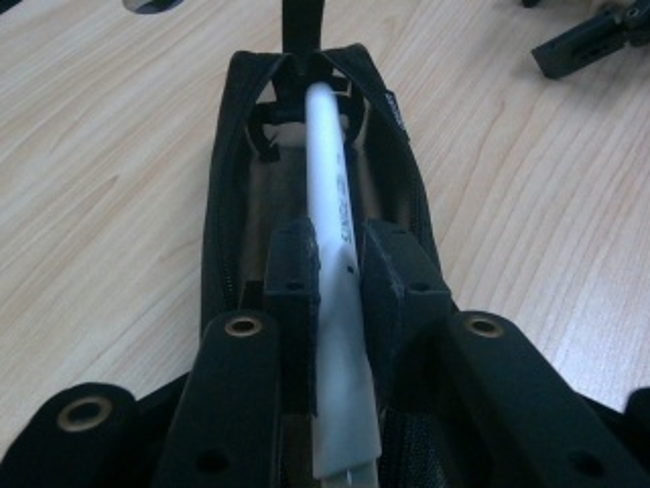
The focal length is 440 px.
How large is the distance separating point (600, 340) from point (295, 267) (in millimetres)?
166

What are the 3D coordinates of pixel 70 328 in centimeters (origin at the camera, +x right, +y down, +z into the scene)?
(-11.5, 3.8, 19.1)

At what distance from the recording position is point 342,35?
0.970ft

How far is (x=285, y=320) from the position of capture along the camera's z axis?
7.9cm

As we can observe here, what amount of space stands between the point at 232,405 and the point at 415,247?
0.173ft

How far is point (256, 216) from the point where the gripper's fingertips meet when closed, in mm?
117

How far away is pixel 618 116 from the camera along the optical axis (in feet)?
0.85

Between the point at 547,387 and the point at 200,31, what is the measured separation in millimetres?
313

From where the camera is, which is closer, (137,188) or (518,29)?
(137,188)

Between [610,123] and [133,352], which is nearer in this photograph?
[133,352]

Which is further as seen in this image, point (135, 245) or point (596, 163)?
point (596, 163)

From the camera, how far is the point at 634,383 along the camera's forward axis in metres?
0.18

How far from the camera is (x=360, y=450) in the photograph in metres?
0.09

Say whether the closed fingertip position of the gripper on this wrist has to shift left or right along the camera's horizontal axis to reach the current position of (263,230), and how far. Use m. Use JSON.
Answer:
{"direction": "left", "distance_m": 0.033}

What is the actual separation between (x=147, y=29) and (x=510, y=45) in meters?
0.24

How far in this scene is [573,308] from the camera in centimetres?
20.0

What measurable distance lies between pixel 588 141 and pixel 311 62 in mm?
160

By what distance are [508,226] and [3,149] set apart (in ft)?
0.93

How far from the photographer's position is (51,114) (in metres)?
0.26

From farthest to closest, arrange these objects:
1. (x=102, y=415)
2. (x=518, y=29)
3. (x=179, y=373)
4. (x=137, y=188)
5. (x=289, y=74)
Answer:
(x=518, y=29) > (x=137, y=188) > (x=289, y=74) > (x=179, y=373) > (x=102, y=415)

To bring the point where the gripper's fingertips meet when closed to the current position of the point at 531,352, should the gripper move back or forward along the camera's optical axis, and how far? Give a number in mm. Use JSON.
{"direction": "back", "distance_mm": 45}

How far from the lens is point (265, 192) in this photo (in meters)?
0.23

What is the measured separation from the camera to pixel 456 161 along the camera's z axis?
0.791ft

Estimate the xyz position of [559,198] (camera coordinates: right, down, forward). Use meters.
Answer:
(0.118, -0.023, 0.230)

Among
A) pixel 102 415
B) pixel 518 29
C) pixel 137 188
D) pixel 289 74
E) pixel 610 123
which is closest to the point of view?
pixel 102 415

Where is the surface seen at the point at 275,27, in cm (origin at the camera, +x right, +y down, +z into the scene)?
(-3.5, -14.9, 30.0)

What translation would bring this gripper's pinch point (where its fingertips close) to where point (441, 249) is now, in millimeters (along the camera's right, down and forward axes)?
(53, -5, 100)
